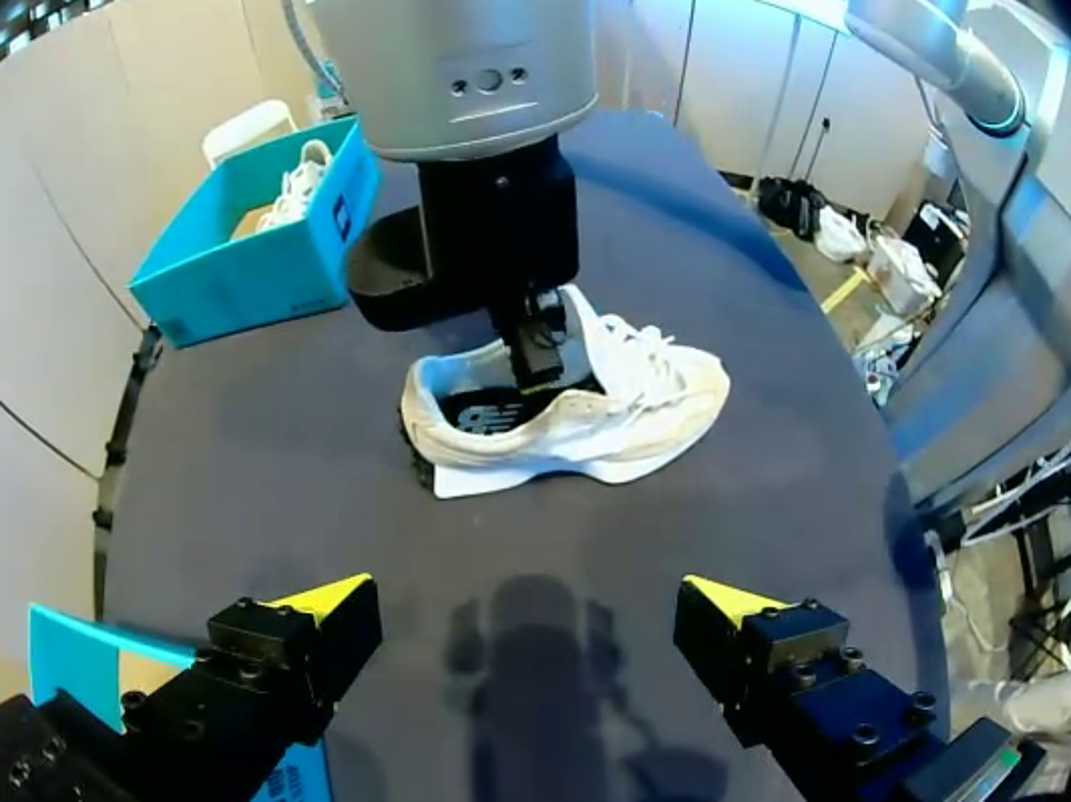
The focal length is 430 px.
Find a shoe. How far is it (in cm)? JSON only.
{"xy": [635, 401], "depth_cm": 30.6}
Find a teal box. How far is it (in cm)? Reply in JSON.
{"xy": [205, 282], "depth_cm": 38.8}
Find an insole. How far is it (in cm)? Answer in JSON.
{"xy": [487, 411], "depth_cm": 35.4}
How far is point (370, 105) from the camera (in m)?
0.104
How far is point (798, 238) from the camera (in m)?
1.845
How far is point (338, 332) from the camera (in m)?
0.462
